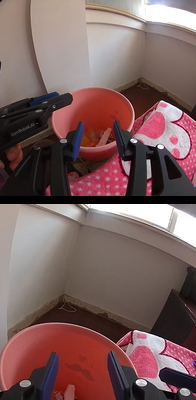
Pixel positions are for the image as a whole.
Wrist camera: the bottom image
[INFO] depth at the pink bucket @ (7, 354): 7.5 inches
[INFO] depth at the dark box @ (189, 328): 25.4 inches
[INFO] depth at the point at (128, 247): 48.8 inches
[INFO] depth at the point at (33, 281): 36.9 inches
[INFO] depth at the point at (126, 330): 56.1 inches
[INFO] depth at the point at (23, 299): 35.3 inches
